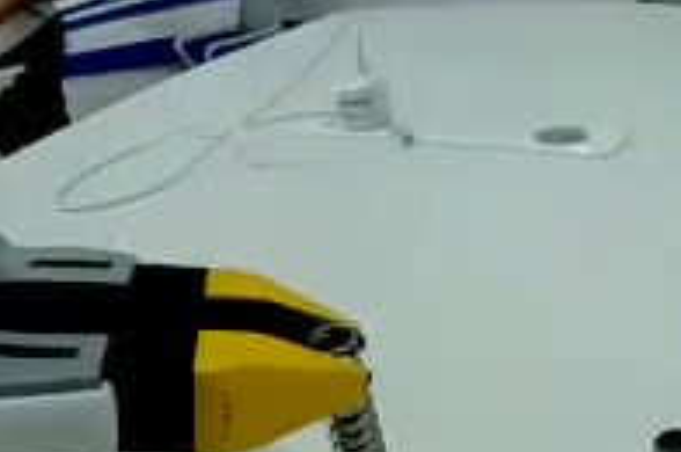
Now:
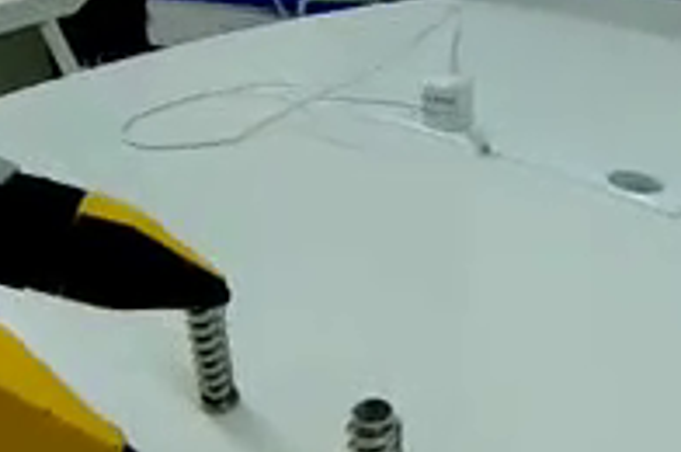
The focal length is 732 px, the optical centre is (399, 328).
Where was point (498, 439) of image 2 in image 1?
[476, 392]
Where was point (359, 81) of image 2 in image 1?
[277, 105]
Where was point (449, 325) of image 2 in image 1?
[407, 300]
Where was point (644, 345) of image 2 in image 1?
[600, 277]
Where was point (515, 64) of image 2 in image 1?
[425, 57]
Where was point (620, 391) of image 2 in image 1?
[585, 322]
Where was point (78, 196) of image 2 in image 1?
moved
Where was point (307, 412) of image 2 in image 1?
hidden
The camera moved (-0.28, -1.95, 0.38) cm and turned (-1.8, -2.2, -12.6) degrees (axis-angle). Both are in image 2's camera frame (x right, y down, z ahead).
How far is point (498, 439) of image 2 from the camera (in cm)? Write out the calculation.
Match in image 1: (476, 392)
Lens distortion: small
Without the rotation = (476, 392) rotated by (1.8, 2.2, 12.6) degrees = (491, 388)
Shift in y = 388 - 439 = -51 px
Pixels from centre = 388 - 328 = 60 px
Depth = (focal length × move down - pixels from centre × move ahead) / shift = (732 × (-1.95) - 60 × 0.38) / (-51) = (-1427.4 - 22.8) / (-51) = -1450.2 / (-51) = 28.4 cm
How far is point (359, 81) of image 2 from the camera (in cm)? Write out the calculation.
Match in image 1: (277, 105)
Lens distortion: too large to triangulate
Depth by eye ≈ 71.7 cm
